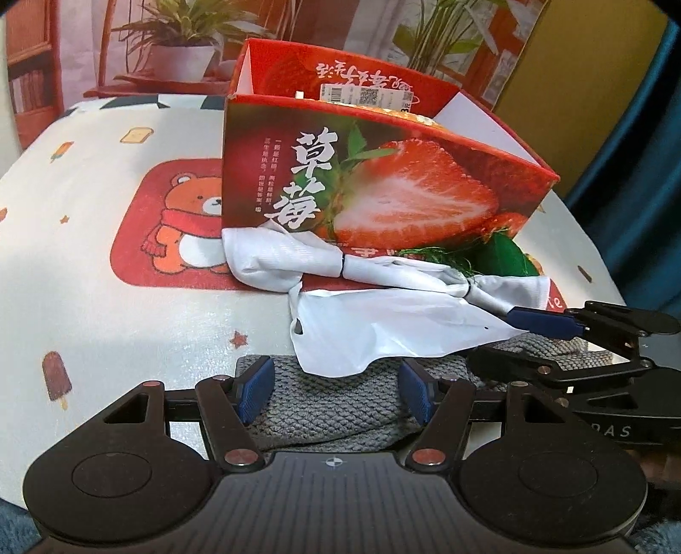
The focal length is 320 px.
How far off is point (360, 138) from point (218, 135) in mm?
240

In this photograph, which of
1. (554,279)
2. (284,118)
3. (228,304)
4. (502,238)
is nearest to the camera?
(284,118)

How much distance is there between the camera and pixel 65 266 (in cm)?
18.7

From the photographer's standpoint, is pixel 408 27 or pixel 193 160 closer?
pixel 193 160

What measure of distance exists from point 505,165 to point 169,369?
0.944 feet

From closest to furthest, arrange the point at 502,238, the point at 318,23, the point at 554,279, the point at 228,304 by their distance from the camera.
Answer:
the point at 228,304, the point at 502,238, the point at 554,279, the point at 318,23

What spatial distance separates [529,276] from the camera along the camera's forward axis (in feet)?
0.807

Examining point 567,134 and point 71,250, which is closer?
point 71,250

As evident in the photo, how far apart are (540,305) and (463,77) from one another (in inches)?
22.48

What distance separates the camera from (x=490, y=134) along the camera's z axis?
314mm

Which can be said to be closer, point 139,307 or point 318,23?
point 139,307

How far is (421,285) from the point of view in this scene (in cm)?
24.6

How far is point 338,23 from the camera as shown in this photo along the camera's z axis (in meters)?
0.456

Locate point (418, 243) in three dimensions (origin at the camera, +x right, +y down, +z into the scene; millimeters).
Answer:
(76, -36, 284)

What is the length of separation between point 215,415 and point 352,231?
20.5 centimetres

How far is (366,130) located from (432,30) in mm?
523

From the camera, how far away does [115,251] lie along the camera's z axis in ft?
0.693

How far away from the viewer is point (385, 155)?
0.203 m

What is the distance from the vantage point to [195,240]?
0.240m

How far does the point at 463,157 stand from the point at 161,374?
0.837ft

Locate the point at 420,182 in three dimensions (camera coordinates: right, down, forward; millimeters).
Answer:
(64, -75, 226)

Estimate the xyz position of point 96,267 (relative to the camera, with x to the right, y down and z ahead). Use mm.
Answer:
(-186, -11, 197)

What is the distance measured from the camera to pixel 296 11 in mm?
426
